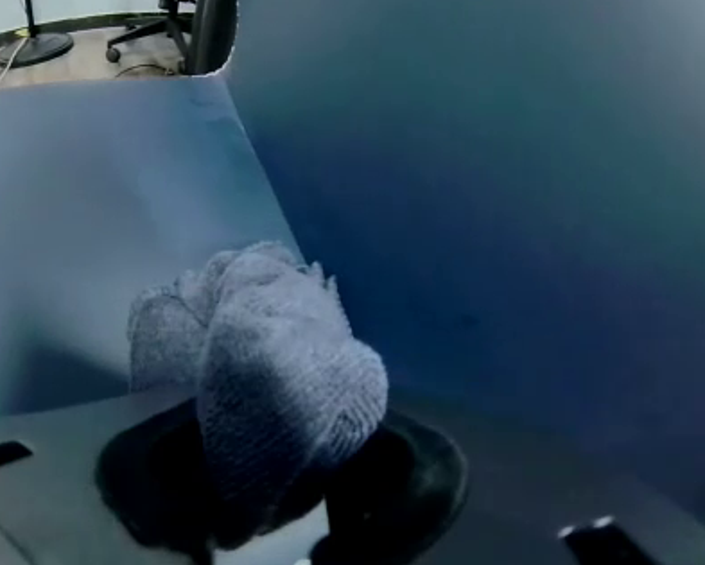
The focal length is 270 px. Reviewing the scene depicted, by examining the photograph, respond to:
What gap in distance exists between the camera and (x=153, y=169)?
0.131 m

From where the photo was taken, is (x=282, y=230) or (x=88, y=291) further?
(x=282, y=230)

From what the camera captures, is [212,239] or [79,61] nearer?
[212,239]

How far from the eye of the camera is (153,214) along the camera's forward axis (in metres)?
0.122

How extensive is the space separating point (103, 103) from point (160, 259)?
0.546 feet

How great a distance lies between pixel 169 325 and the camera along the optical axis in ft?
0.308

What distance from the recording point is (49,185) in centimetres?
9.3

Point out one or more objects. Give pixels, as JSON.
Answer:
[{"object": "cloth", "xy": [268, 375]}]

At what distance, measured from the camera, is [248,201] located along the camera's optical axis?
0.152 metres

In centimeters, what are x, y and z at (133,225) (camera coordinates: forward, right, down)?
(11.4, -11.7, -2.8)

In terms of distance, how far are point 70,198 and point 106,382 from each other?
0.111 metres

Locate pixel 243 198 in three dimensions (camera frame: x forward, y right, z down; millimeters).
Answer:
(151, -67, -51)

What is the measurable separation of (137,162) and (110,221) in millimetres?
50

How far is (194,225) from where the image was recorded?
13.1 cm

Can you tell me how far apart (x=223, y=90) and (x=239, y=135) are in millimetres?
73

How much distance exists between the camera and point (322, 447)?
7.3 cm

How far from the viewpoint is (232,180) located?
6.03 inches
